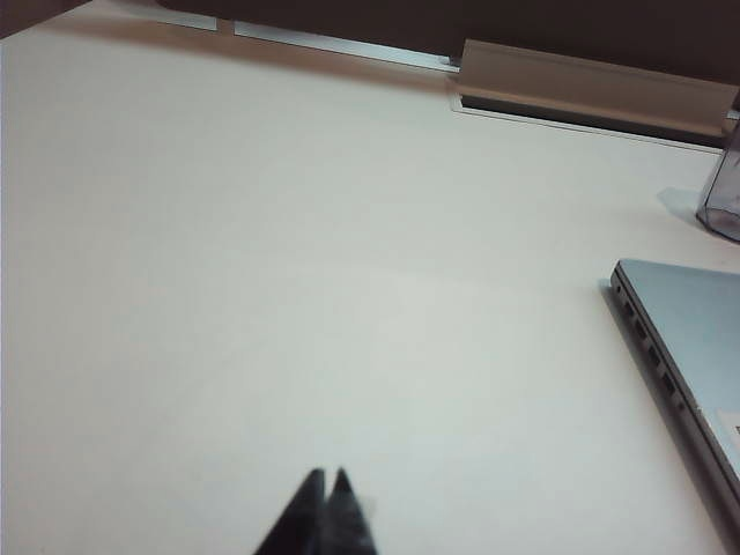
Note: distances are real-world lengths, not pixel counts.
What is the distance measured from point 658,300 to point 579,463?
133 mm

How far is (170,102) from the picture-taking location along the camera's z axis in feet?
1.687

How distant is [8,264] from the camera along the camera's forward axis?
30.0 cm

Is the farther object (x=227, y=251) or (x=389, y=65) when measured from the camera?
(x=389, y=65)

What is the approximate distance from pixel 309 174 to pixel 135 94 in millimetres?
216

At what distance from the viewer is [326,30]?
70.9 cm

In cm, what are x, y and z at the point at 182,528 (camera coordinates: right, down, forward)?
(-7.5, 9.5, 20.1)

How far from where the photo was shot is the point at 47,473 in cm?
21.0

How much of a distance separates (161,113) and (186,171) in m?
0.114

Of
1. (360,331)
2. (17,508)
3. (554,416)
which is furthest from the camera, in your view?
(360,331)

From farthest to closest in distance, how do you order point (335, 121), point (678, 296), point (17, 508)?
point (335, 121)
point (678, 296)
point (17, 508)

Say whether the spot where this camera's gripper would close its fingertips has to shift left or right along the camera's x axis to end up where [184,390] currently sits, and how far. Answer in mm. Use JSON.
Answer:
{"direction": "left", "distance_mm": 84}

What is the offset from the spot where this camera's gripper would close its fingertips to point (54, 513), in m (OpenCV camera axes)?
(-0.113, 0.051, 0.103)

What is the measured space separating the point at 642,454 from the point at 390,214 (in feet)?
0.772

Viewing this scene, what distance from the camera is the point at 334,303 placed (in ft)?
1.037

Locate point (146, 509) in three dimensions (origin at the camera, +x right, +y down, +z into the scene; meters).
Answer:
(-0.091, 0.089, 0.205)

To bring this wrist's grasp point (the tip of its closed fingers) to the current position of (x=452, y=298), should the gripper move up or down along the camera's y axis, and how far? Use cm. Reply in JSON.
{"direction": "up", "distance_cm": 2.5}

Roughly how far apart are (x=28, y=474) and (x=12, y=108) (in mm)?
378

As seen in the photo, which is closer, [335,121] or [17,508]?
[17,508]

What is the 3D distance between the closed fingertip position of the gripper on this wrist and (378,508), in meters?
0.137

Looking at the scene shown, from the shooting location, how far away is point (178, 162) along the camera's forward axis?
42.2 cm

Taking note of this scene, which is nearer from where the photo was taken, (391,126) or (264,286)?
(264,286)

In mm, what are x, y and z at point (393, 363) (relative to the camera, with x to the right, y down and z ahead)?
(8, 46, 285)

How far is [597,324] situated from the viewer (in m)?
0.338

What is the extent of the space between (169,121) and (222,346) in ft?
0.950

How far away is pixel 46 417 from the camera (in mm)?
229

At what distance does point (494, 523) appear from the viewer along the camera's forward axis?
0.725ft
